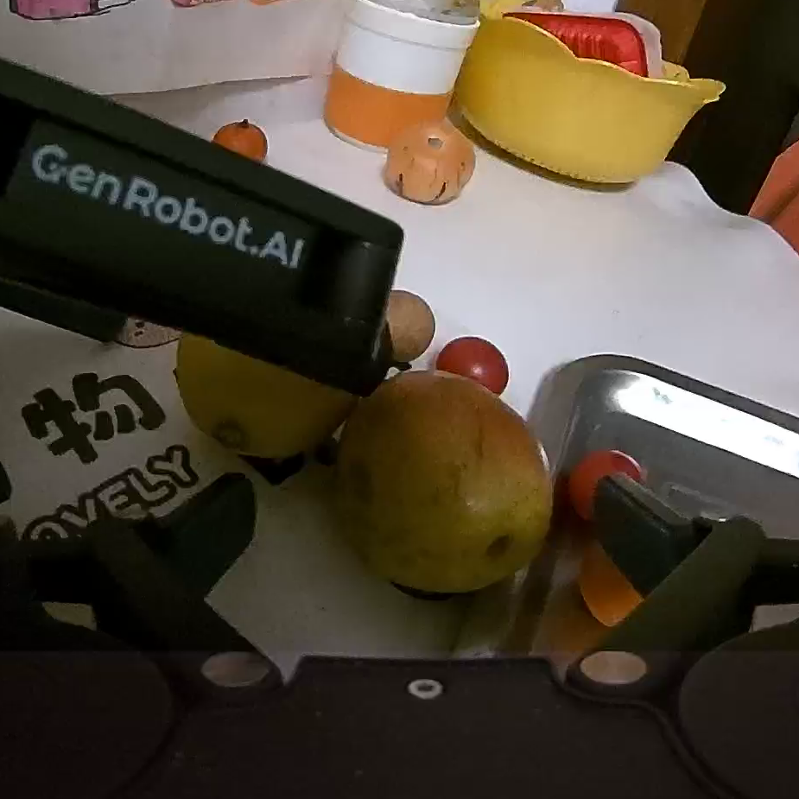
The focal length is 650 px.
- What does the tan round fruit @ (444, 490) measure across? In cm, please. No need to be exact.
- The tan round fruit @ (444, 490) is approximately 5 cm in width.
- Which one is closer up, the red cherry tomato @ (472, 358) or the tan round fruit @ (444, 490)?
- Of the red cherry tomato @ (472, 358) and the tan round fruit @ (444, 490), the one in front from the camera's view is the tan round fruit.
